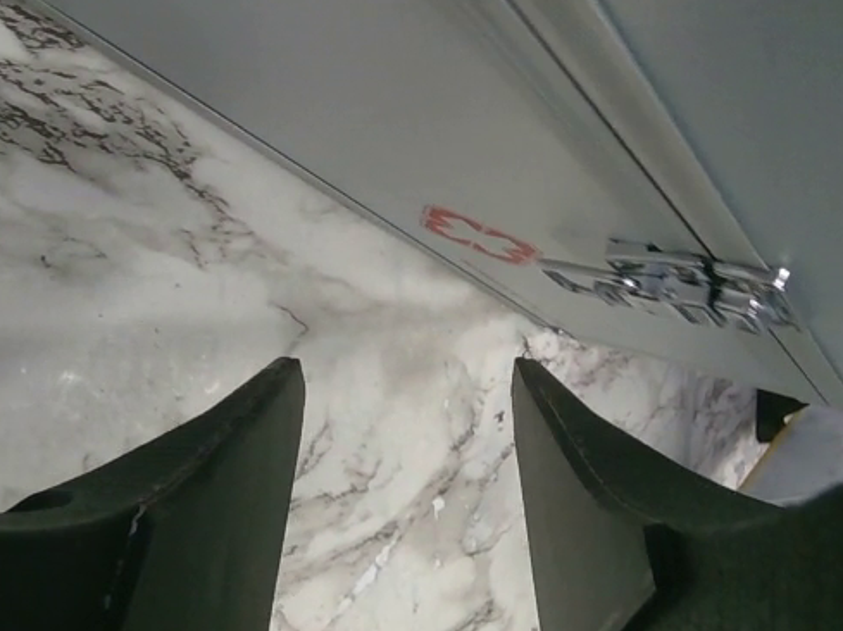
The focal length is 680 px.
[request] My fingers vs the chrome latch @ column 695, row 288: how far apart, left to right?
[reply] 58 mm right
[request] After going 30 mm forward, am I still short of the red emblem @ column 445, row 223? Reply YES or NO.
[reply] YES
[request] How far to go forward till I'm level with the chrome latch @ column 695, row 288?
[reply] 5 mm
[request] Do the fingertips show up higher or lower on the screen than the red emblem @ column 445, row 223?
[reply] lower
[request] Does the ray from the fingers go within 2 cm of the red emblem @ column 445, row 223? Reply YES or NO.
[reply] YES
